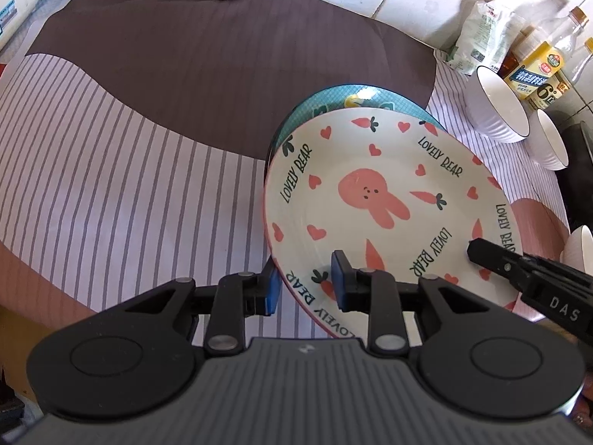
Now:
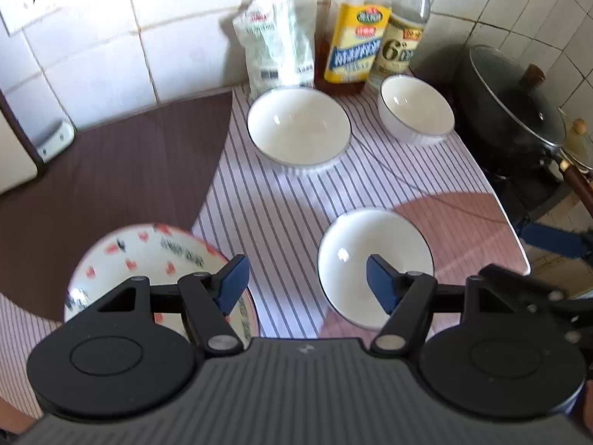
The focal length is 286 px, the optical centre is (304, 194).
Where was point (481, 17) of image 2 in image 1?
[590, 103]
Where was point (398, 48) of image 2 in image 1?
[550, 92]
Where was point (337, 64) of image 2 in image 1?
[516, 78]
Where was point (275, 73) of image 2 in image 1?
[482, 57]
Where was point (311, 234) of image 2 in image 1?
hidden
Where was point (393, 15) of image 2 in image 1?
[558, 68]
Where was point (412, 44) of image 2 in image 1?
[558, 95]
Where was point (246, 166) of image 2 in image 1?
[450, 108]
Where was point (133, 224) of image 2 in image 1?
hidden
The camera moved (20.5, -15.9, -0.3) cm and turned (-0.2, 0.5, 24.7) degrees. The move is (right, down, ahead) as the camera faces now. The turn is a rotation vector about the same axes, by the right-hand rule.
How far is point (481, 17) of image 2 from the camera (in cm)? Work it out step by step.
In image 1: (590, 103)
Lens distortion: too large to triangulate
Depth by eye: about 42.6 cm
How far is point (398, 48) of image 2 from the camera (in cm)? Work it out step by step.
In image 1: (550, 92)
Lens distortion: too large to triangulate
Depth by eye: about 37.6 cm
